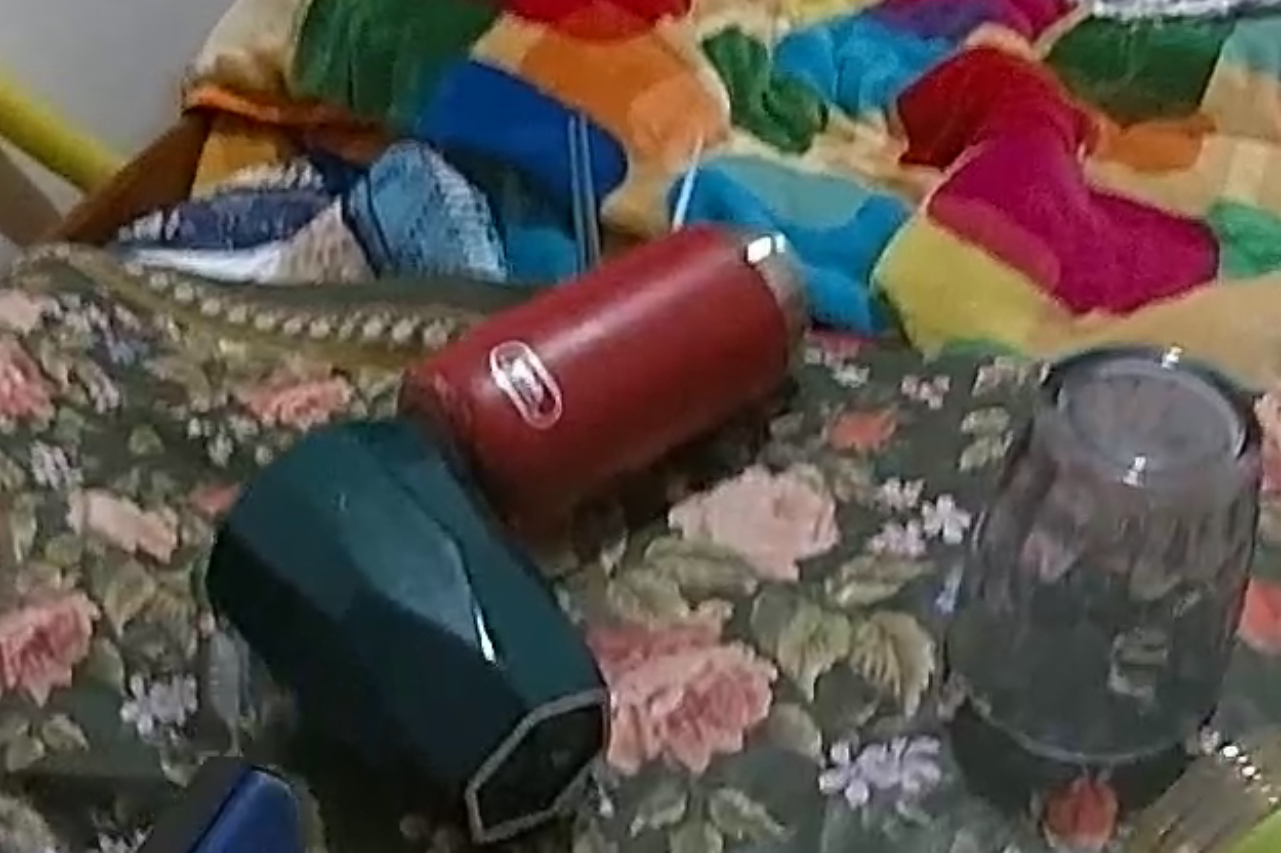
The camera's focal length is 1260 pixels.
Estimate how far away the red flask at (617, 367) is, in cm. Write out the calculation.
Physical span ≈ 5.8 cm
Edges: (570, 279), (666, 457)
Span in the image = √((666 − 570)² + (457 − 279)²) = 202 px
Distance = focal length × physical span / span in the image = 1260 × 5.8 / 202 = 36.2 cm
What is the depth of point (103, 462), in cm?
44.4
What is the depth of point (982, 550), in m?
0.302
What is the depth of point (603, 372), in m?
0.343
